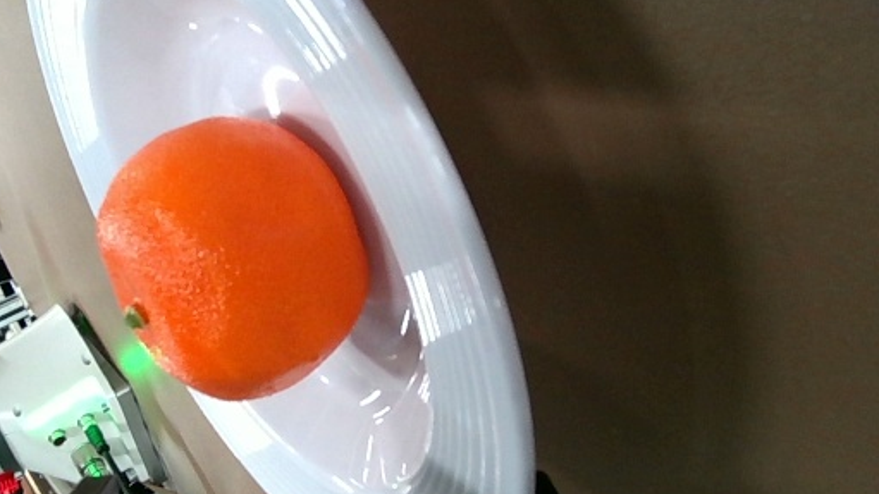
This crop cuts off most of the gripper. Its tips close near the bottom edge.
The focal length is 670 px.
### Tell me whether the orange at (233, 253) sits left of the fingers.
Yep

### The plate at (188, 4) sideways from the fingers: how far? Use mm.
33 millimetres left to line up with the plate at (188, 4).

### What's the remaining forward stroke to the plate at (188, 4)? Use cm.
1.9 centimetres from the fingertips.

